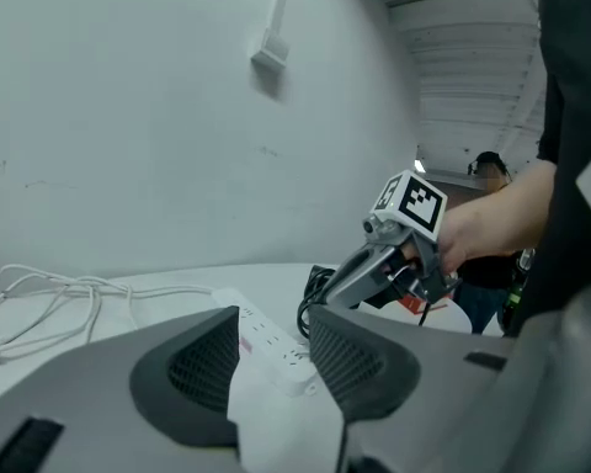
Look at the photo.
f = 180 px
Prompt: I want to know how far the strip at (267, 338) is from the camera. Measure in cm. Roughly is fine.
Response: 24 cm

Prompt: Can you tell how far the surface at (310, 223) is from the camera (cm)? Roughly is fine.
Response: 69 cm

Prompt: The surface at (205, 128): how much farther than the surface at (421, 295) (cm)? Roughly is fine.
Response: 11 cm

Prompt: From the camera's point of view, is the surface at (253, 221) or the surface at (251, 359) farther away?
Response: the surface at (253, 221)

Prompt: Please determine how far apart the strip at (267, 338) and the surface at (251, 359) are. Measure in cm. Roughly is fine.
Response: 4 cm

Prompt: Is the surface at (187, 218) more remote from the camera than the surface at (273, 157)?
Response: no

